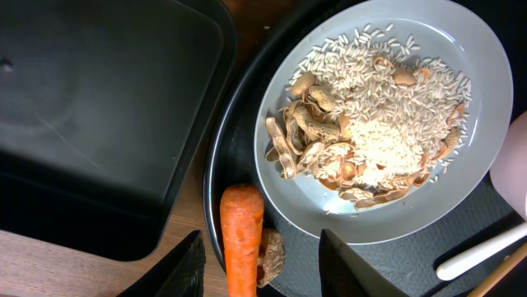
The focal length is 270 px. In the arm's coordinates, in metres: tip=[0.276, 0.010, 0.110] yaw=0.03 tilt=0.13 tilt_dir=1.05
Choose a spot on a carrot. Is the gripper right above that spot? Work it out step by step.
Carrot: at (241, 239)
Spot straight below the gripper: (253, 149)
Error right in the picture ~ -0.009 m
Error up in the picture ~ -0.066 m
Picture right, in the arm's axes = (cos(yaw), sin(yaw)) = (cos(0.03), sin(0.03)) = (1.000, 0.030)
Picture up, in the arm's axes = (-sin(yaw), cos(yaw)) = (-0.030, 1.000)
Move = error right * picture right + error up * picture up = -0.009 * (1.000, 0.030) + (-0.066) * (-0.030, 1.000) = (-0.007, -0.066) m
New position = tip + move = (0.276, 0.010) + (-0.007, -0.066) = (0.269, -0.056) m
Length of the move = sqrt((-0.007)**2 + (-0.066)**2) = 0.066 m
Lined up (within 0.02 m)? 0.066 >= 0.02, so no
